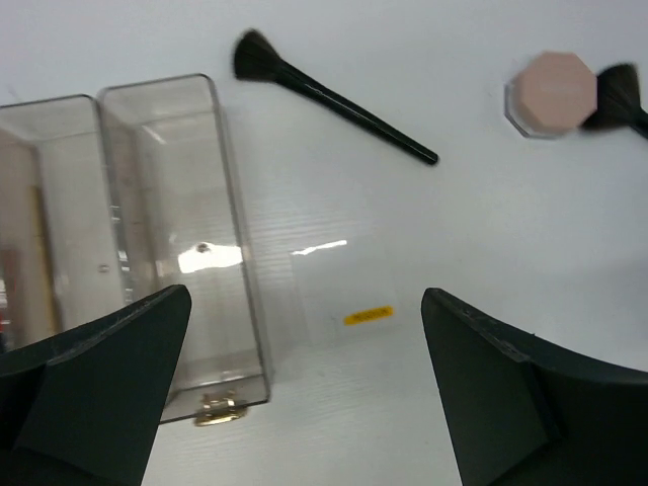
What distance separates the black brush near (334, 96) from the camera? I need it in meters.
I'd say 0.320 m.
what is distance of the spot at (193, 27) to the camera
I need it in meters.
The spot at (193, 27) sits about 0.328 m away.
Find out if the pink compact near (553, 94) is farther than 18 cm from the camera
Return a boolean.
True
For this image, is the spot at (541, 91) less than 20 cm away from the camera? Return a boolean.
False
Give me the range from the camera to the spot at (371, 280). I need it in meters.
0.325 m from the camera.
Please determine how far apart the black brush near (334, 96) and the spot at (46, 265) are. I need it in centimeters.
Roughly 26.6 cm.
